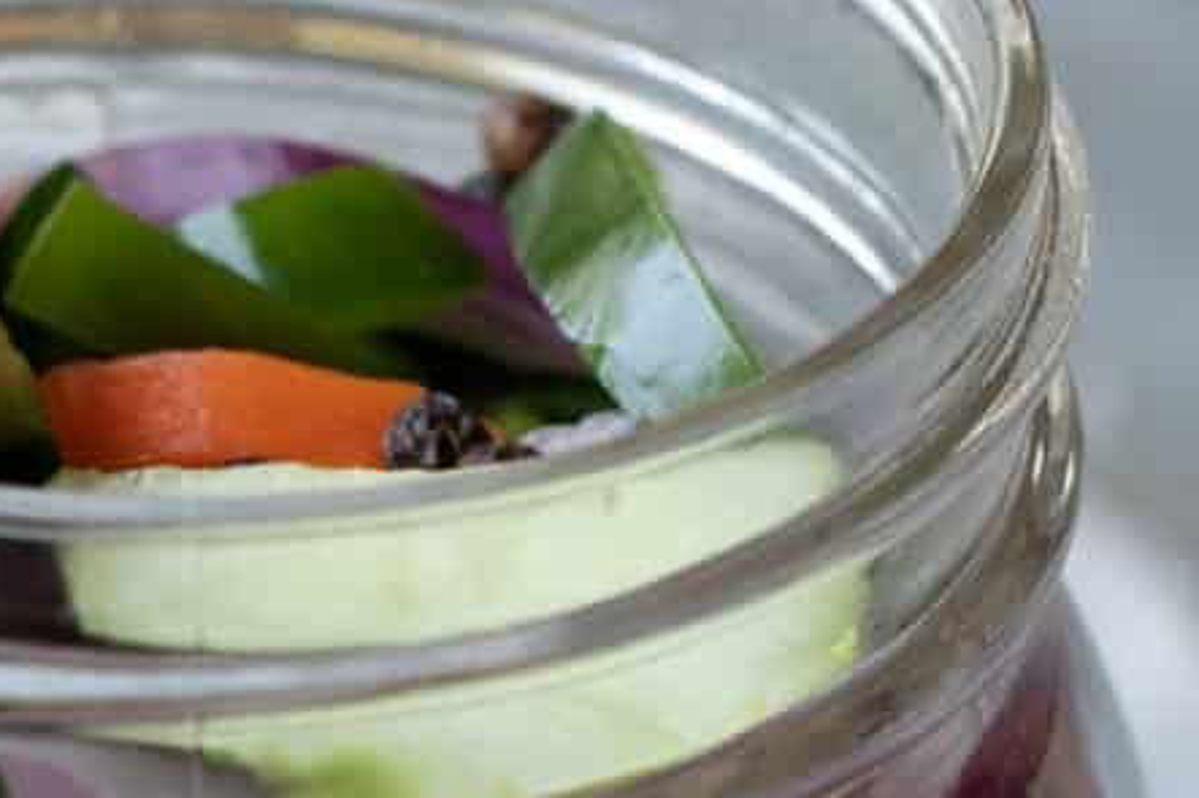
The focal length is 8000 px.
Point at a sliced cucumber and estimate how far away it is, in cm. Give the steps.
Pixel: (480, 596)
Edge pixels: (90, 628), (862, 612)
Span in pixels = sqrt((862 - 90)**2 + (628 - 612)**2) = 772 px
True span ~ 3.5 cm
Distance from the camera = focal length * true span / span in pixels = 8000 * 3.5 / 772 = 36.3 cm
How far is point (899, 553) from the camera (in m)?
0.374
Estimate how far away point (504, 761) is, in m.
0.364
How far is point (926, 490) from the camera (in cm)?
37.1
